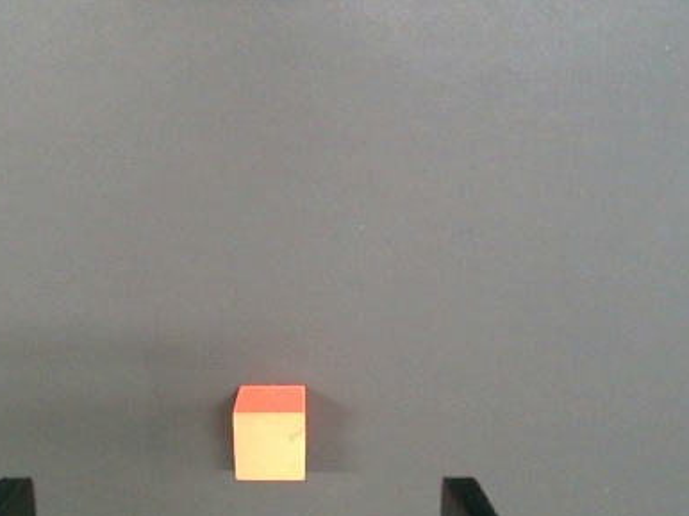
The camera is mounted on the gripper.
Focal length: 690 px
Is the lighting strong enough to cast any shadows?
Yes, there are soft, faint shadows on the surface to either side of the block.
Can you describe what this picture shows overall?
The picture looks down at a mostly empty grey surface with a single small block near the bottom, its top a pale yellow-orange and one side a redder orange. Two dark gripper tips poke in at the bottom edge, one in the left corner and one right of centre.
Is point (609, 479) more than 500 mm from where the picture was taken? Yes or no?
yes
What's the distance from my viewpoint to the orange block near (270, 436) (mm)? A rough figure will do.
588
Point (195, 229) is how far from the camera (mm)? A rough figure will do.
606
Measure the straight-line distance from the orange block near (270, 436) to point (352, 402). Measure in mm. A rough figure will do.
92
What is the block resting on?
The block is resting on a plain grey surface.
